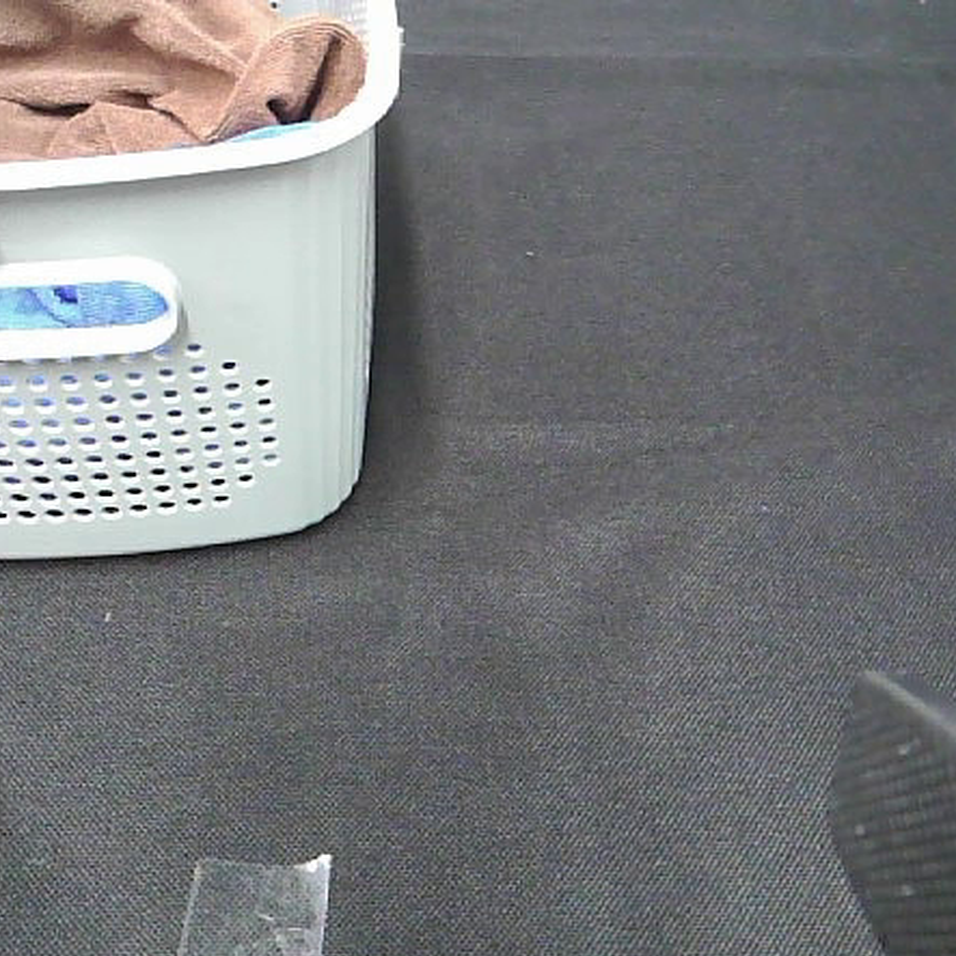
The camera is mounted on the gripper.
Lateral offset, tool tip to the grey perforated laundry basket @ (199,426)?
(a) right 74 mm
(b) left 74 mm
(b) left 74 mm

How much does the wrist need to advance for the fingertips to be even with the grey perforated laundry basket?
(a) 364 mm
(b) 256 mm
(b) 256 mm

